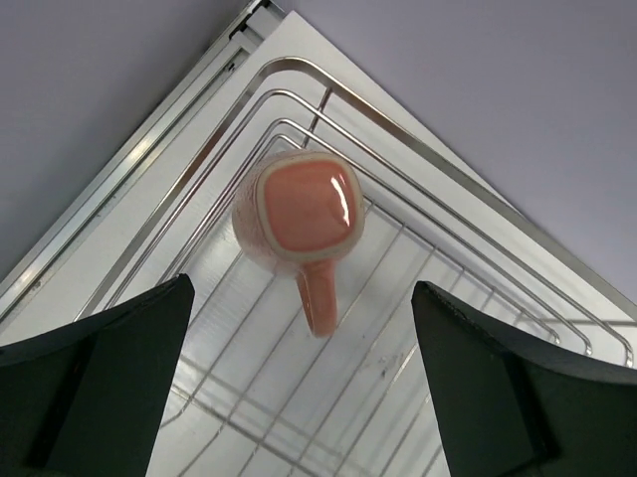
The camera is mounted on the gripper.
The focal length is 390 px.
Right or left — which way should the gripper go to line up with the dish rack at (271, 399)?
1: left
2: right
1: left
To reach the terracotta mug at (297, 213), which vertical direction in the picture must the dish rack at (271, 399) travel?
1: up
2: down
1: up
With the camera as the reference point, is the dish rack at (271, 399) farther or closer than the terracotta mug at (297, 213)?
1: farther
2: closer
1: farther
